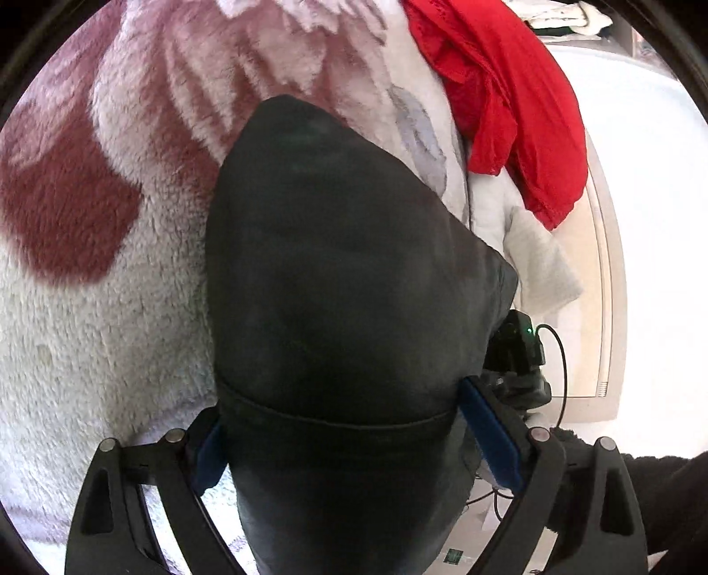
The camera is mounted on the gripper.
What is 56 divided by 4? 14
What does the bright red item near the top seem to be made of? Fabric
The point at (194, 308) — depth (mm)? 113
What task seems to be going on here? The grippers seem to be handling or folding a dark piece of clothing on a bed.
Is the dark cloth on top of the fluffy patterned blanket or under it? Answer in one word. On
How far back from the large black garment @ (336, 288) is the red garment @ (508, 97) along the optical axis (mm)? 293
